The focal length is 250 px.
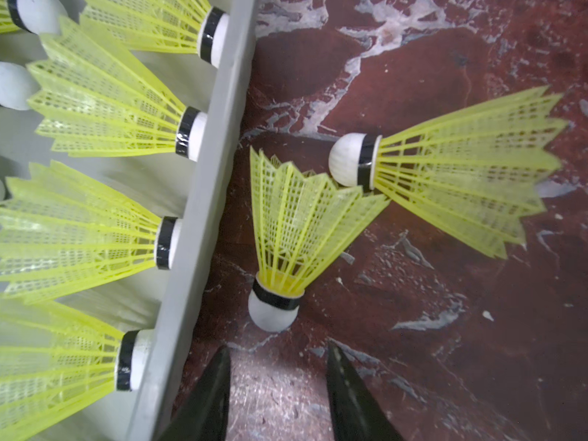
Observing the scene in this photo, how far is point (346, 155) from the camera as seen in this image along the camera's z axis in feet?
0.402

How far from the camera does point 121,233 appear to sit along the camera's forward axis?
0.109m

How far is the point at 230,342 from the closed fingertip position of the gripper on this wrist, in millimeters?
54

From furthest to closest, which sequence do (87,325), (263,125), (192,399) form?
(263,125) → (87,325) → (192,399)

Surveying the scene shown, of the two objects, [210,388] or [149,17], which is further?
[149,17]

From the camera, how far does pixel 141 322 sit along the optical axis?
0.138 metres

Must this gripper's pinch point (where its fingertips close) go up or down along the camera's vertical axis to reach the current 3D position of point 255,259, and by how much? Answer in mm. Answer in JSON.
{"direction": "up", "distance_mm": 29}

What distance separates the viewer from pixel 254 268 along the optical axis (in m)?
0.141

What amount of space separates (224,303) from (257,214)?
62 mm

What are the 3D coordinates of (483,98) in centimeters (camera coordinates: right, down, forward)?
(10.6, -6.4, 14.7)

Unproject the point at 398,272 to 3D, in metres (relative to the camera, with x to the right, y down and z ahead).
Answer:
(0.056, 0.026, 0.138)

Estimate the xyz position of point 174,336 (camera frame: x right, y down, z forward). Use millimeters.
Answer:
(-39, 35, 78)

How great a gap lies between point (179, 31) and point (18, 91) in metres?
0.111

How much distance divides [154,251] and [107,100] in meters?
0.067

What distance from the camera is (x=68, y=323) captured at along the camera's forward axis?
0.359 feet

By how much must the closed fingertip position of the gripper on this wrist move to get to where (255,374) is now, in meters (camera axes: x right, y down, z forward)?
(-0.016, 0.029, 0.040)

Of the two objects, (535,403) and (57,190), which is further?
(535,403)

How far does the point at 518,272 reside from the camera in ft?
0.446

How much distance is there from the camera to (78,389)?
10.4 centimetres

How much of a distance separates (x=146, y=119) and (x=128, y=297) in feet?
0.312

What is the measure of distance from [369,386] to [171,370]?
10.2 cm

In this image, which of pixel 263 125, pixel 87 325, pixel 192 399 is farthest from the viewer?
pixel 263 125

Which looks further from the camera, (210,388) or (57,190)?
(57,190)

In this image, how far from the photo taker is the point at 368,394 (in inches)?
2.86

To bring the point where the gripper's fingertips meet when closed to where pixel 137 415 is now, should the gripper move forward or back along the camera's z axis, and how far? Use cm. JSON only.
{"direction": "back", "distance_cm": 2.0}

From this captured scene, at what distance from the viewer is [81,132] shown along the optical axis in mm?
108

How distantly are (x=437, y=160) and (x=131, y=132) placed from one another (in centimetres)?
13.8
